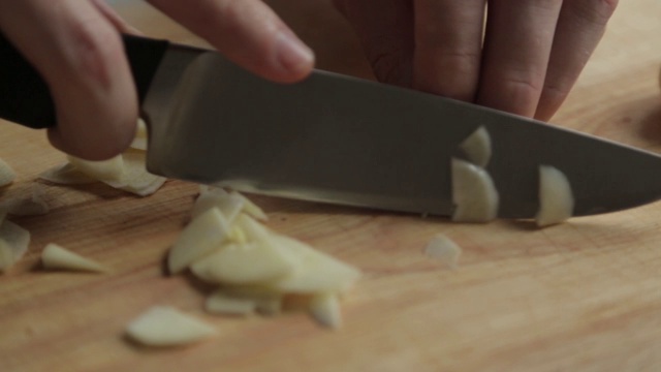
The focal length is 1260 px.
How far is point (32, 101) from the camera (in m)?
0.293
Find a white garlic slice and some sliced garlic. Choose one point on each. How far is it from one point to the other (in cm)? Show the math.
White garlic slice: at (167, 328), depth: about 27.4 cm
Sliced garlic: at (245, 264), depth: about 28.2 cm
Offset in the image plane: about 2.1 cm
Depth offset = 28.2 - 27.4 = 0.8 cm
Total distance = sqrt(offset in the image plane^2 + depth offset^2) = sqrt(2.1^2 + 0.8^2) = 2.2 cm
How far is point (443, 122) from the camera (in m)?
0.307
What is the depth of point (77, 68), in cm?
27.4
